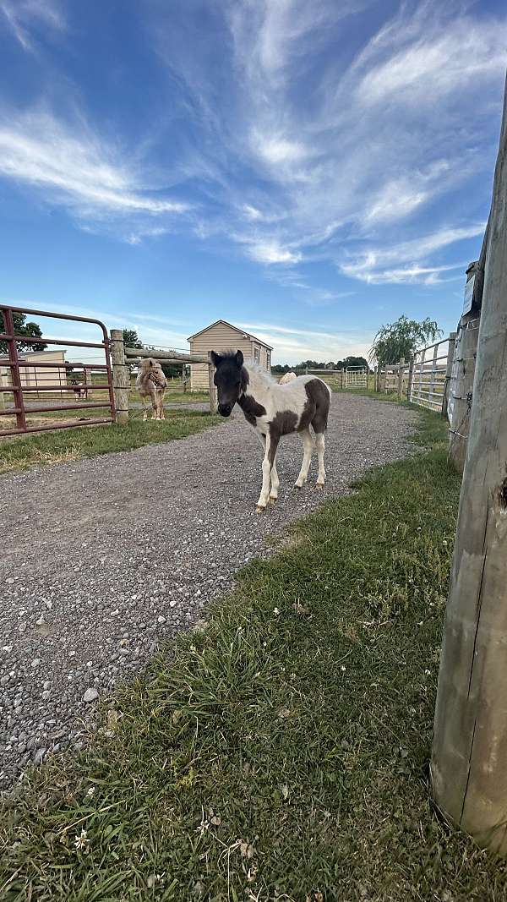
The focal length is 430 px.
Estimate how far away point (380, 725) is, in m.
1.060
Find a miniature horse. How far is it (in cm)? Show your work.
Position in the image: (275, 414)
Edges: (229, 352), (323, 484)
Span in pixels = sqrt((323 - 229)^2 + (484 - 352)^2) = 162 px
True span: about 79.8 cm
Distance = focal length * true span / span in pixels = 430 * 79.8 / 162 = 211.8 cm
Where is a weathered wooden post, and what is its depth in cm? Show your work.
Position in the image: (466, 361)
Edges: (455, 467), (489, 224)
Span in pixels = sqrt((489 - 455)^2 + (467 - 224)^2) = 245 px
True span: about 135.0 cm
Distance = focal length * true span / span in pixels = 430 * 135.0 / 245 = 236.9 cm
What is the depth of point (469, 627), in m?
0.877
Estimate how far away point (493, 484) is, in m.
0.846
